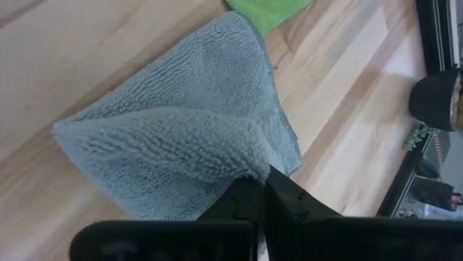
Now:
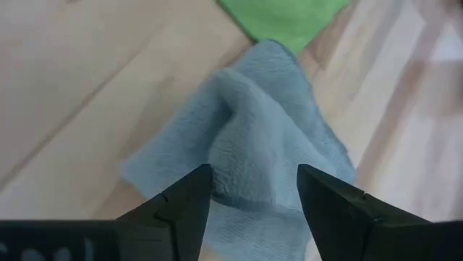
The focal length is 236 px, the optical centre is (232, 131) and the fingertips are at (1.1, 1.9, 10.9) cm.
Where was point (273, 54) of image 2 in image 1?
[238, 30]
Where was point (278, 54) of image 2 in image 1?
[244, 30]
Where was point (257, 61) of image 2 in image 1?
[221, 34]
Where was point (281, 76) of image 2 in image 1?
[243, 55]
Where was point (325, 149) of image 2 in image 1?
[278, 137]
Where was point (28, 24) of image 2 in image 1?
out of view
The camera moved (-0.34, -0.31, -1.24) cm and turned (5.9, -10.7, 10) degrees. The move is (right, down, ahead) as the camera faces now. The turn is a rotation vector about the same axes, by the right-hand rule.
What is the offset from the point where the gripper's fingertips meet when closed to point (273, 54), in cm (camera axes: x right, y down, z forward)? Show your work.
Same point in image 1: (238, 30)
Lens distortion: small
With the camera's turn undone = (238, 30) rotated by (-5.9, 10.7, -10) degrees = (266, 53)
Disparity in x = 266 - 273 = -7 px, too small to triangulate
Estimated depth ~ 17.1 cm
Right of the camera = (x - centre x) * depth / focal length = (273 - 232) * 17.1 / 236 = 3.0 cm
Down from the camera = (y - centre y) * depth / focal length = (54 - 131) * 17.1 / 236 = -5.6 cm
From the fingertips = (right, down, depth) - fingertips = (3.0, -5.6, 17.1) - (1.1, 1.9, 10.9) = (1.9, -7.5, 6.2) cm
Between the fingers? no
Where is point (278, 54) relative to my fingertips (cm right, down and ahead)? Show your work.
Same point in image 1: (244, 30)
Lens distortion: small
With the camera's turn undone = (244, 30) rotated by (-5.9, 10.7, -10) degrees = (272, 52)
Disparity in x = 272 - 278 = -6 px, too small to triangulate
Estimated depth ~ 17.2 cm
Right of the camera = (x - centre x) * depth / focal length = (278 - 232) * 17.2 / 236 = 3.4 cm
Down from the camera = (y - centre y) * depth / focal length = (54 - 131) * 17.2 / 236 = -5.6 cm
From the fingertips = (right, down, depth) - fingertips = (3.4, -5.6, 17.2) - (1.1, 1.9, 10.9) = (2.3, -7.5, 6.3) cm
Between the fingers? no
